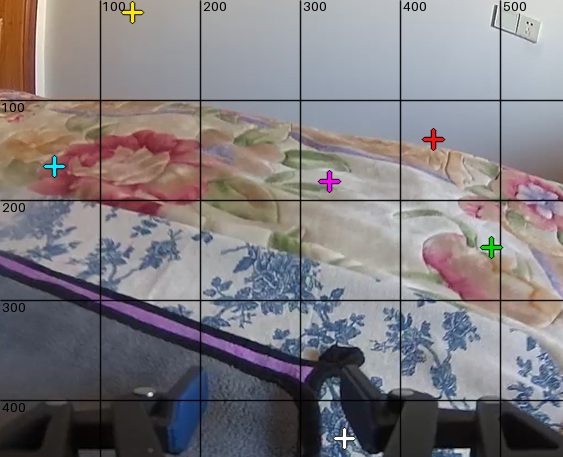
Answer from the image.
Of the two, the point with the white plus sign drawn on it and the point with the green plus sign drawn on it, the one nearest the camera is the point with the white plus sign drawn on it.
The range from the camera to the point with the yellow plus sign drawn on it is 1.400 metres.
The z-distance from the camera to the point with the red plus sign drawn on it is 1.345 metres.
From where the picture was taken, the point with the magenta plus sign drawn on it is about 0.538 metres away.
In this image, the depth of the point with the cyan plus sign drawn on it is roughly 0.489 metres.
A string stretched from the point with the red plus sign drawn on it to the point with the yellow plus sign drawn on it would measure 1.250 metres.
